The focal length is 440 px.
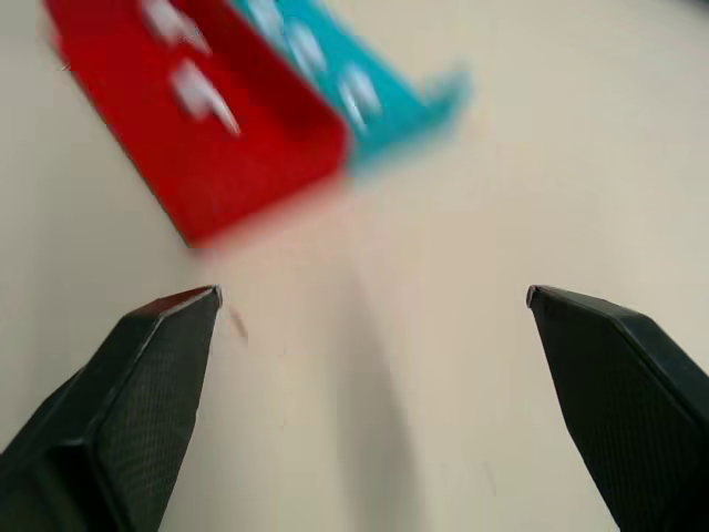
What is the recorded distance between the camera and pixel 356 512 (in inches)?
5.45

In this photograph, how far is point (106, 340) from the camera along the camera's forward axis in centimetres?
6.6

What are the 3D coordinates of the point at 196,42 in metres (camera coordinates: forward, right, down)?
(0.251, -0.089, -0.129)

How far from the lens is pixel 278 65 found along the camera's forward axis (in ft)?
0.71

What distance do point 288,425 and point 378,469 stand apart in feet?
0.11

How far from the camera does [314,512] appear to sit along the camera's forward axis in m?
0.14

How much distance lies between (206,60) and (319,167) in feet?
0.35

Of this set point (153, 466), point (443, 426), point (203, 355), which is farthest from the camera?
point (443, 426)

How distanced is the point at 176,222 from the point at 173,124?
62 mm

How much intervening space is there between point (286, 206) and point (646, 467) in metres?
0.17

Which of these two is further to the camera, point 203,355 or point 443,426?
point 443,426

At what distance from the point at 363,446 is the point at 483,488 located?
42mm

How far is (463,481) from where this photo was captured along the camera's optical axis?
0.480 feet

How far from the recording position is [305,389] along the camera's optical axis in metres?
0.16

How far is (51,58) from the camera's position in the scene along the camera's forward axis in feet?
0.78

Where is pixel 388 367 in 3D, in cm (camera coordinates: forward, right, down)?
(16.6, 1.4, 3.9)

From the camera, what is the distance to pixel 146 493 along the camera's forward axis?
0.06 meters

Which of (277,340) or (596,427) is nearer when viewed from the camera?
(596,427)

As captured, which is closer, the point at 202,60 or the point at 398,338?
the point at 398,338

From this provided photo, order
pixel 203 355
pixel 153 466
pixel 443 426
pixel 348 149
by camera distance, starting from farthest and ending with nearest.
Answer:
pixel 348 149 > pixel 443 426 > pixel 203 355 > pixel 153 466

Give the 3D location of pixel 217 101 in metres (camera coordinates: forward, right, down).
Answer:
(0.222, -0.068, -0.084)

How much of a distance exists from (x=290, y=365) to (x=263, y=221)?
0.223ft

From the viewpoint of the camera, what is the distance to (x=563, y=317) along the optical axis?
87mm
